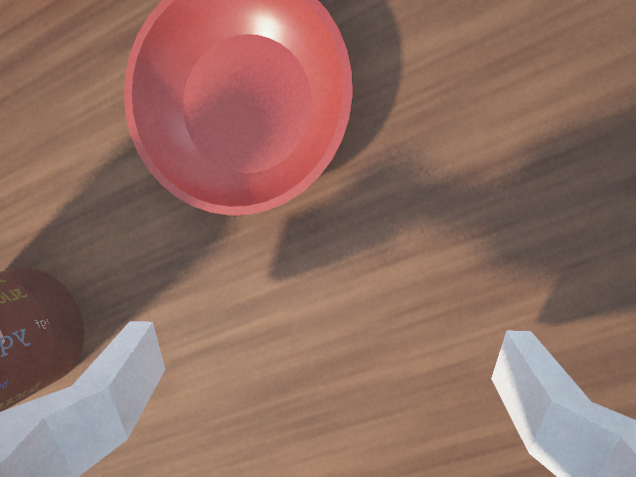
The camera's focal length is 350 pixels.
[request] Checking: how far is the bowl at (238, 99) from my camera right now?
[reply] The bowl at (238, 99) sits about 0.130m away.
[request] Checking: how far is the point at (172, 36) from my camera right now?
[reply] The point at (172, 36) sits about 0.125m away.
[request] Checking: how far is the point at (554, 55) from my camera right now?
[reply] The point at (554, 55) sits about 0.116m away.
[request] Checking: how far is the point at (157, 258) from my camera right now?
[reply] The point at (157, 258) sits about 0.146m away.
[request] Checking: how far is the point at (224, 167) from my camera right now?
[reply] The point at (224, 167) sits about 0.134m away.
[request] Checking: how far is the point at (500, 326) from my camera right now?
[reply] The point at (500, 326) sits about 0.127m away.
